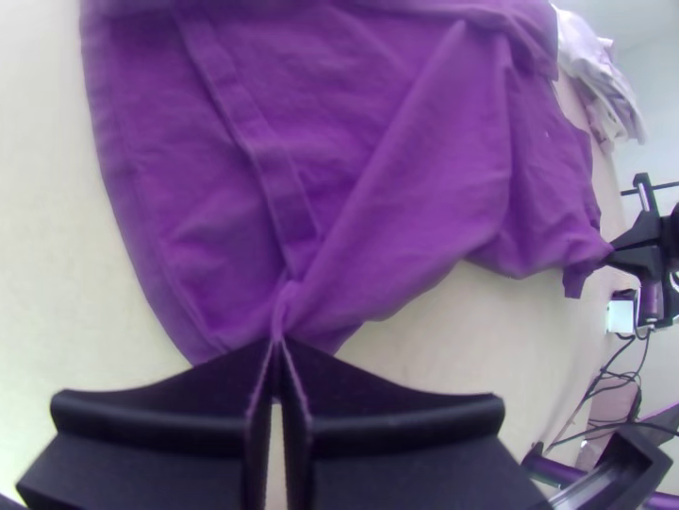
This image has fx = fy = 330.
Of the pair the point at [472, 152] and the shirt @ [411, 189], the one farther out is the point at [472, 152].
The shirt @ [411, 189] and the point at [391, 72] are 79 mm apart.
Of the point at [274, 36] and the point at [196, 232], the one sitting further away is the point at [274, 36].
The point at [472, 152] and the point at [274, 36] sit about 144 mm from each other.
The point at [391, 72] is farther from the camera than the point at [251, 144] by 39 mm.
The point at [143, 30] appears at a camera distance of 120 mm.
